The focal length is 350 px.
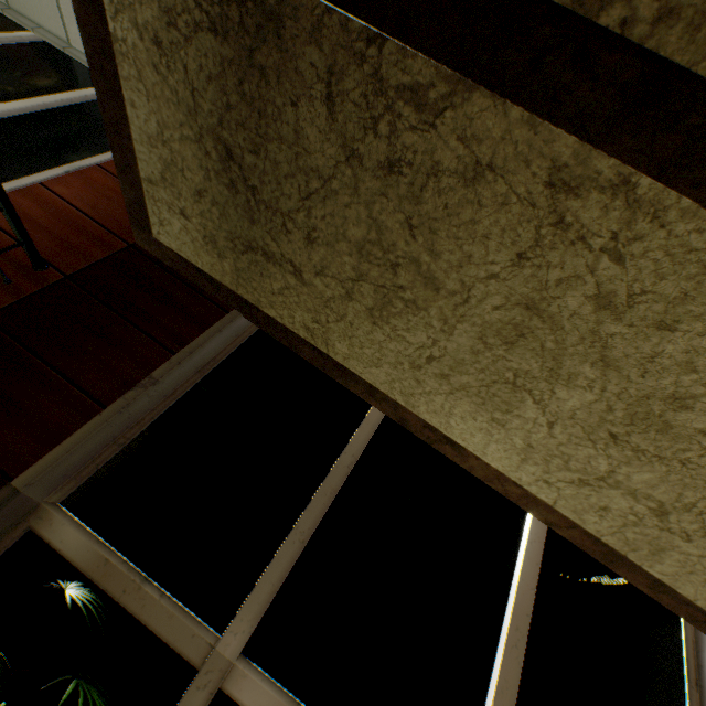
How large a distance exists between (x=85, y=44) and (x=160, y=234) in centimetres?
103

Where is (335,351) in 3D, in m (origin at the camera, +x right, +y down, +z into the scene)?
(-0.11, -0.01, 2.35)

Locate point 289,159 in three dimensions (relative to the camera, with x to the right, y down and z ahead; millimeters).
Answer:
(-289, -883, 1610)

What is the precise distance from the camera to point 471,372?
186cm

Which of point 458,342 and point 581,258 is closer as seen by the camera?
point 581,258

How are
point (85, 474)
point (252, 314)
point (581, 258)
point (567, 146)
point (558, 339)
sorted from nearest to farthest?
point (567, 146)
point (581, 258)
point (558, 339)
point (85, 474)
point (252, 314)

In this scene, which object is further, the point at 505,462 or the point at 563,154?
the point at 505,462

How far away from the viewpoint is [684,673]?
89.2 inches

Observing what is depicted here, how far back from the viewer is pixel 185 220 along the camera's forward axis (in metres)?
2.28

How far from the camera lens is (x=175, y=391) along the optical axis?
238 cm

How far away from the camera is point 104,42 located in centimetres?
172

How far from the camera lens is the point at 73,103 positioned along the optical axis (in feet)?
12.6

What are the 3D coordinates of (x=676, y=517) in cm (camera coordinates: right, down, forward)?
(164, 83, 178)

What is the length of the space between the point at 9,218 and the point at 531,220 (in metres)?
2.83

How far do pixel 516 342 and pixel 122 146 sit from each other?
2.51 metres

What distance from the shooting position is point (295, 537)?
2043 mm

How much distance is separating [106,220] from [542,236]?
3.16 m

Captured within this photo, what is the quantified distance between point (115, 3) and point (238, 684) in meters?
3.16

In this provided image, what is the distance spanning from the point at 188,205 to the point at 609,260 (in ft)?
7.26

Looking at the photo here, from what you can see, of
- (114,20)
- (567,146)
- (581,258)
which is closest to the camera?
(567,146)

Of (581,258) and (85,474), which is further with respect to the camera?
(85,474)

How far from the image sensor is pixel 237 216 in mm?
2018

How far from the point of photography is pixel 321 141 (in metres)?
1.48
